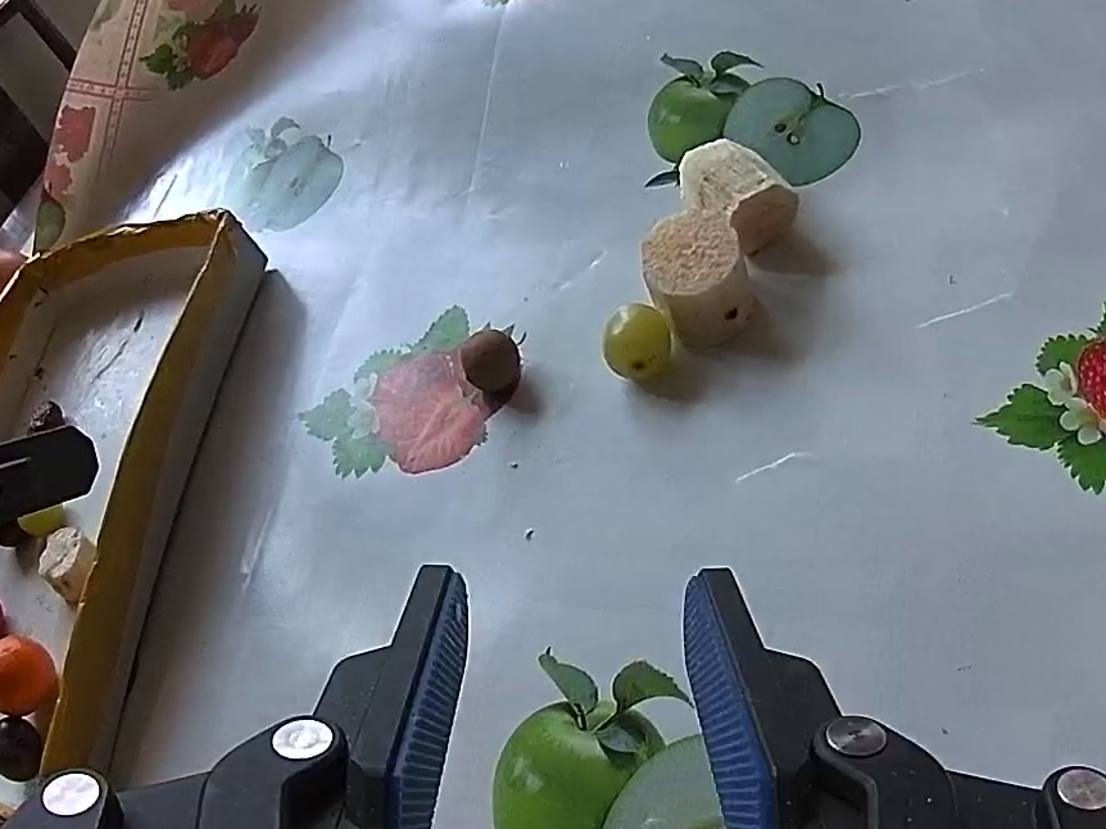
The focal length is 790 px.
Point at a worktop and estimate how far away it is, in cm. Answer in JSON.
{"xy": [932, 530], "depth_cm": 20.3}
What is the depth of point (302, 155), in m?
0.41
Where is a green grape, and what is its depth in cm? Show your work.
Location: (639, 340)
Opposite edges: (622, 306), (652, 379)
Span in pixels = sqrt((652 - 622)^2 + (379 - 306)^2) = 79 px
Physical span: about 2.7 cm
Distance from the camera = focal length * physical span / span in pixels = 790 * 2.7 / 79 = 27.0 cm
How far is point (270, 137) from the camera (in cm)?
42.4
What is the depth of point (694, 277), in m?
0.26
